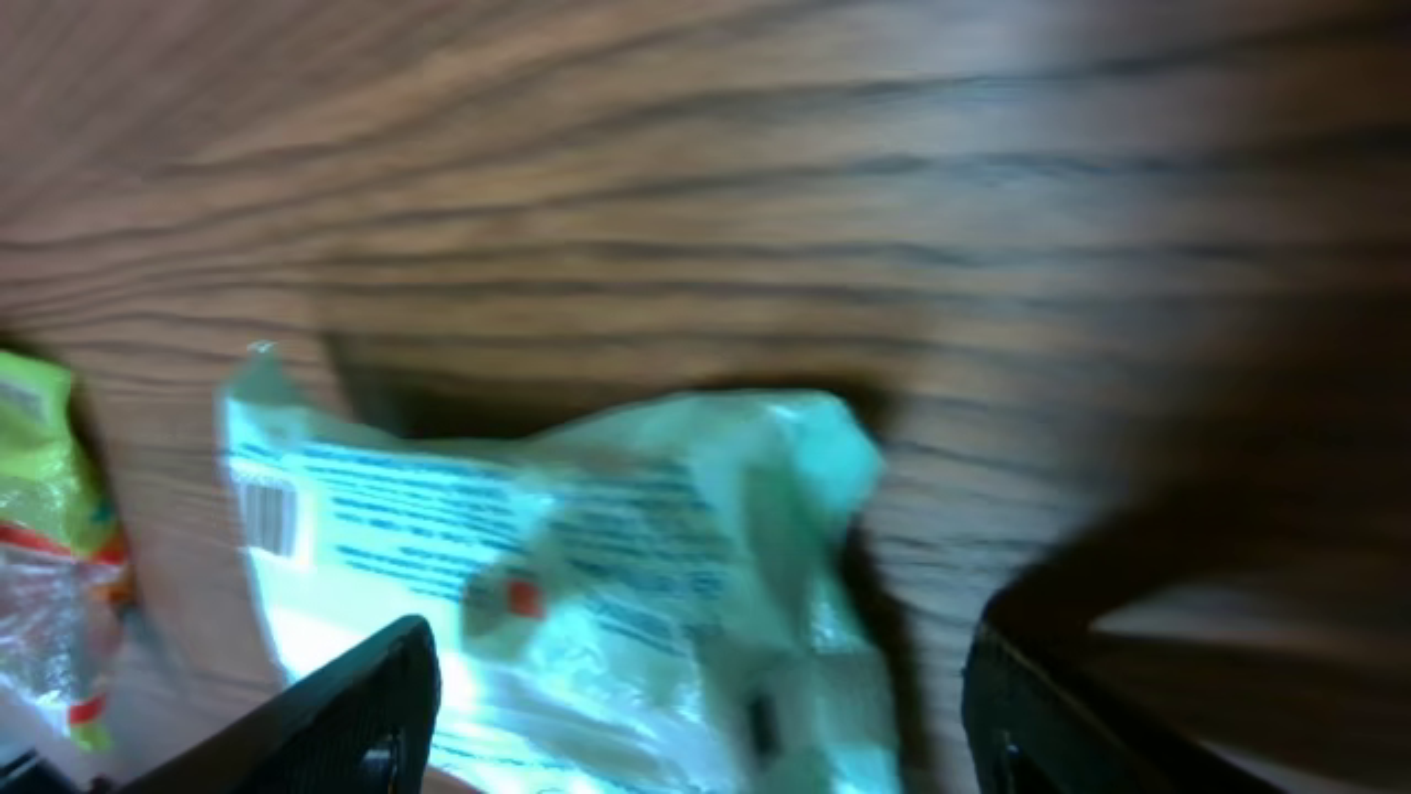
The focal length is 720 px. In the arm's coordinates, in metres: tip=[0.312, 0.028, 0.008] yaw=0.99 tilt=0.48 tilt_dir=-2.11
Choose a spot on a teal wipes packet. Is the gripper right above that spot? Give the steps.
Teal wipes packet: at (605, 550)
Where the gripper would land: (697, 656)
Gap right in the picture: about -0.011 m
Gap up in the picture: about 0.015 m
Picture right, in the arm's axes = (cos(yaw), sin(yaw)) = (cos(0.99), sin(0.99)) = (0.549, 0.836)
Picture up, in the arm's axes = (-sin(yaw), cos(yaw)) = (-0.836, 0.549)
Move = gap right * picture right + gap up * picture up = -0.011 * (0.549, 0.836) + 0.015 * (-0.836, 0.549) = (-0.019, -0.001) m
New position = tip + move = (0.312, 0.028) + (-0.019, -0.001) = (0.293, 0.027) m
Length of the move = sqrt((-0.019)^2 + (-0.001)^2) = 0.019 m
Lined up (within 0.02 m)? 0.019 < 0.02, so yes
